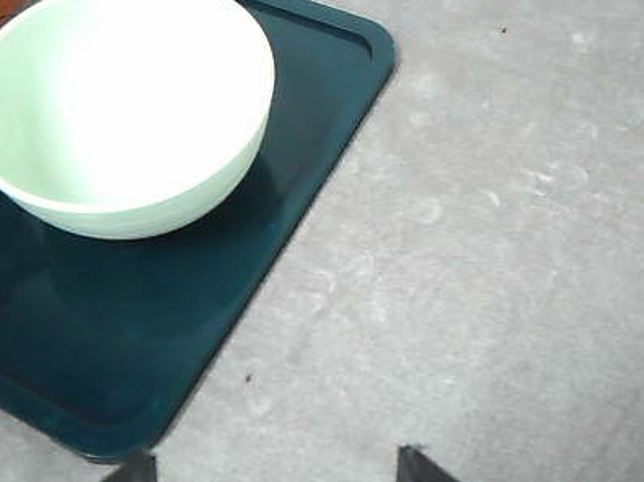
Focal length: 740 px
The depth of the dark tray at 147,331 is 31 centimeters.
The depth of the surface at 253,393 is 30 centimeters.
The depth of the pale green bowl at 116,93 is 36 centimeters.
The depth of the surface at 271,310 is 32 centimeters.
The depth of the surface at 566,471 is 29 centimeters.
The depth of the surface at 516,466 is 29 centimeters.
